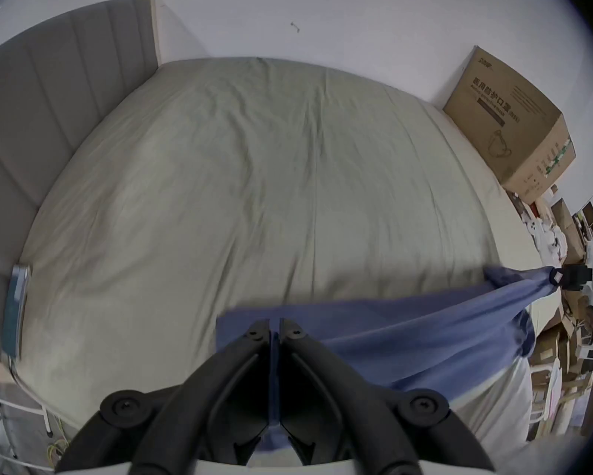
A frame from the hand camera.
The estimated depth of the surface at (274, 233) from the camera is 27.5 centimetres.
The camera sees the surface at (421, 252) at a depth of 31.7 centimetres.
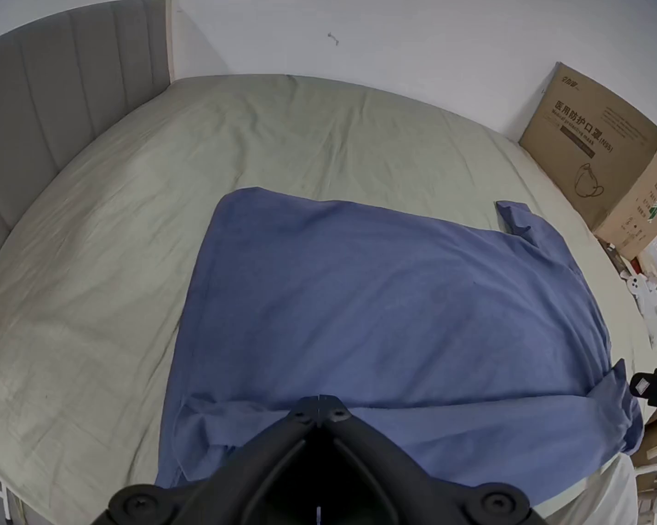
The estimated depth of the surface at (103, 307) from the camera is 18.9 centimetres.
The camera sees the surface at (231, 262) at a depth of 20.9 centimetres.
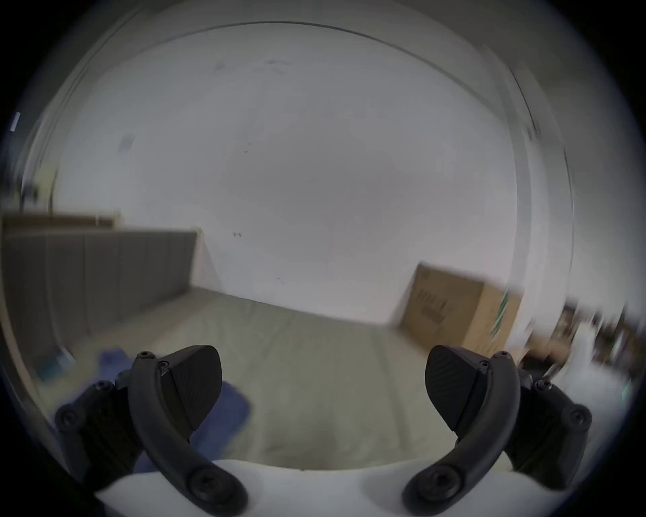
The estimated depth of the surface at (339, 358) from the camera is 75.0 centimetres.
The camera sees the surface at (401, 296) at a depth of 129.4 centimetres.
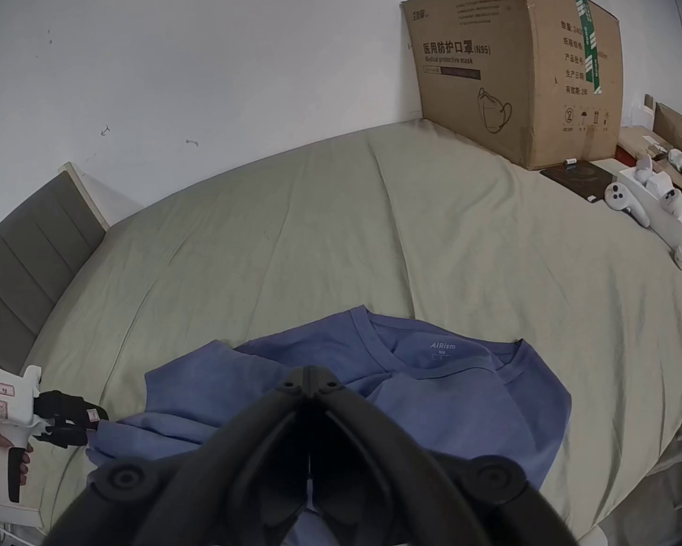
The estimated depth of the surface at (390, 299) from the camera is 33.7 centimetres.
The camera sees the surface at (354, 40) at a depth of 71.0 centimetres.
